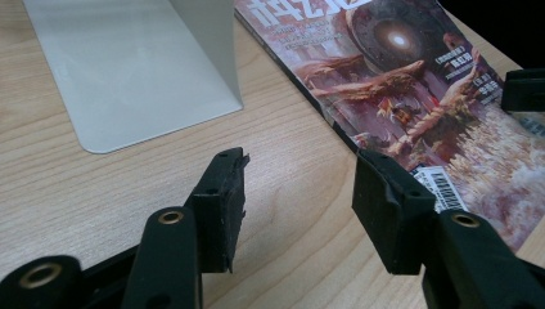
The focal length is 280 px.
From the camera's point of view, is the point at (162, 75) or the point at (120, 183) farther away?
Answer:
The point at (162, 75) is farther.
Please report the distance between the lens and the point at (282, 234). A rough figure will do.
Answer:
The depth is 5 inches.
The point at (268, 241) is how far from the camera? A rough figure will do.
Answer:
Approximately 5 inches.
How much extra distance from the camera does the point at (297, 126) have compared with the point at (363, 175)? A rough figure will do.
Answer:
Around 3 inches deeper.
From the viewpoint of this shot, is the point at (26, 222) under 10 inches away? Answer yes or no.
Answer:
Yes
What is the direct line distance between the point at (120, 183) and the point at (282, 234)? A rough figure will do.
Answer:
That's roughly 3 inches.
